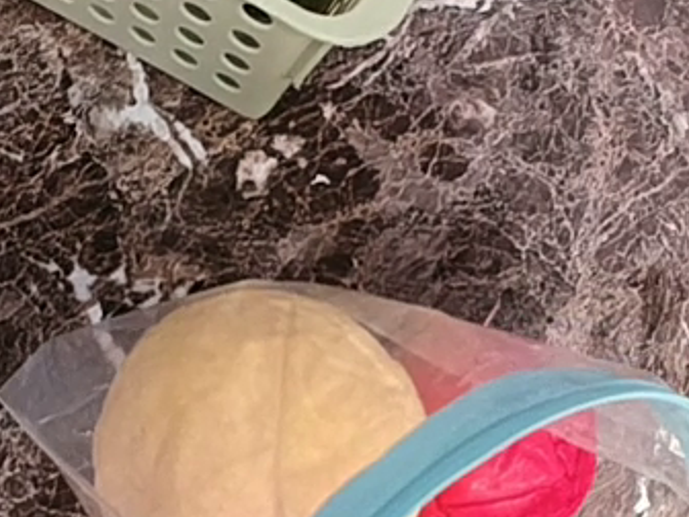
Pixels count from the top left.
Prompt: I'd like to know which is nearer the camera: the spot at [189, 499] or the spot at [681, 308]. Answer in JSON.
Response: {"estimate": "spot at [189, 499]"}

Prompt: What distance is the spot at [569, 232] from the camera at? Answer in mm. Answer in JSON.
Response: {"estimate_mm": 267}

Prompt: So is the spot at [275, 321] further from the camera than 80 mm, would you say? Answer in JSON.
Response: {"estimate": true}

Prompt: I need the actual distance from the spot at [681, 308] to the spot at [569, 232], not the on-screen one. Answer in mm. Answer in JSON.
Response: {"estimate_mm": 69}

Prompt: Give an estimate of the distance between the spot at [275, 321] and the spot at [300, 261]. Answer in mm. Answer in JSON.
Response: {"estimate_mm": 85}

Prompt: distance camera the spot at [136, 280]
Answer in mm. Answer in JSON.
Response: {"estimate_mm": 211}

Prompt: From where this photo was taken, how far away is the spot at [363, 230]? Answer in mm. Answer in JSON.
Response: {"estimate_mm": 238}

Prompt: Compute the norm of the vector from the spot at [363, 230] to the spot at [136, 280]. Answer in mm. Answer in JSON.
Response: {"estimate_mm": 78}

